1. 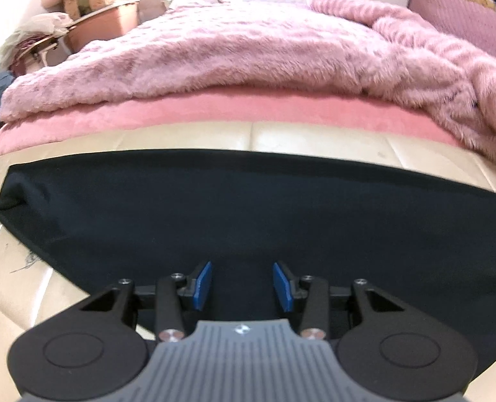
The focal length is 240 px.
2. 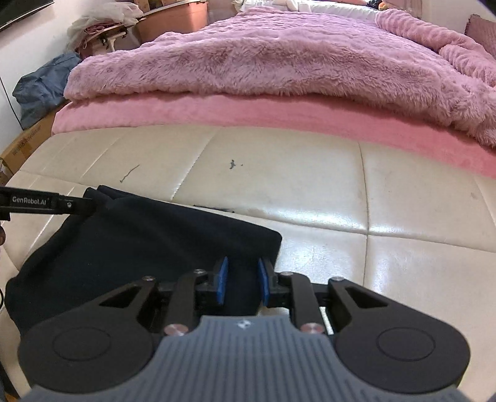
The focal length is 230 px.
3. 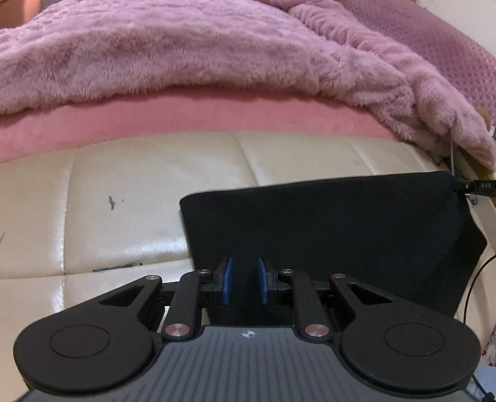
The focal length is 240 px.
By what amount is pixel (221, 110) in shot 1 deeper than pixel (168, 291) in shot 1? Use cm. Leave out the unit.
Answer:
27.1
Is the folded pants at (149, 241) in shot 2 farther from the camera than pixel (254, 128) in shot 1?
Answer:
no
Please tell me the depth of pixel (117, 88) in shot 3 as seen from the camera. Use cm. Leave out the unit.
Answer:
26.0
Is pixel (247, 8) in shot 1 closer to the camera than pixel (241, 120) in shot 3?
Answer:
no
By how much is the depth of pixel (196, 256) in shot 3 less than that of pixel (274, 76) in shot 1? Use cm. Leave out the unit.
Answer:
17.9
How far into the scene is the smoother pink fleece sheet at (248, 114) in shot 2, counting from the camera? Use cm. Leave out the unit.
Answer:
34.3
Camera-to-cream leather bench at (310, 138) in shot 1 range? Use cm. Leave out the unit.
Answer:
30.4
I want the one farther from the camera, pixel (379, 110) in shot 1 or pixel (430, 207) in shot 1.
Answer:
pixel (379, 110) in shot 1
